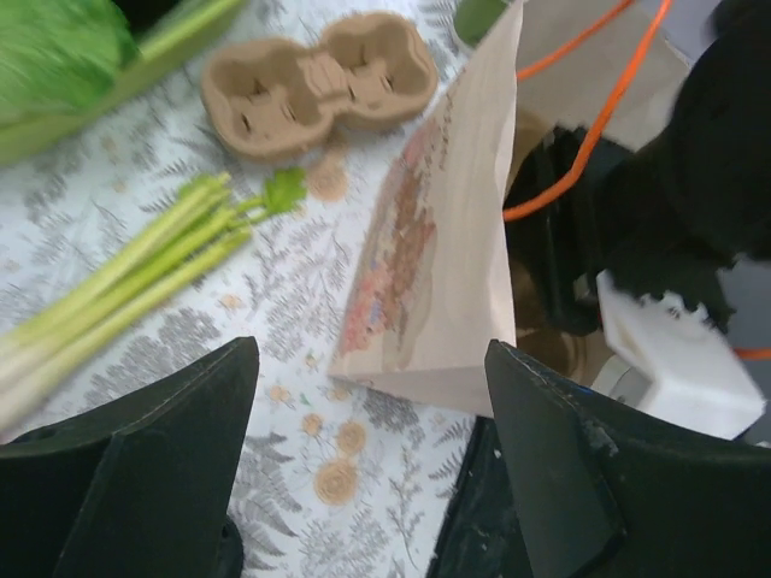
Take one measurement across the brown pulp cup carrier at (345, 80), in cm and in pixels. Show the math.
Physical size ~ 21.4 cm
Endpoints: (208, 114), (431, 60)
Size in the image = sqrt((431 - 208)**2 + (114 - 60)**2) = 229 px
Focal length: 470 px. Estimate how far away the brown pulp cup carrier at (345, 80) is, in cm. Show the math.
Depth = focal length * physical size / size in the image = 470 * 21.4 / 229 = 43.9 cm
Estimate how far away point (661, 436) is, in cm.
7.4
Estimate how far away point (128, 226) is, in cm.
41.6
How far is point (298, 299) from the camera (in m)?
0.448
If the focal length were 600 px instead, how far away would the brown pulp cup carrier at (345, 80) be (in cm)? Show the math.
Depth = focal length * physical size / size in the image = 600 * 21.4 / 229 = 56.1 cm
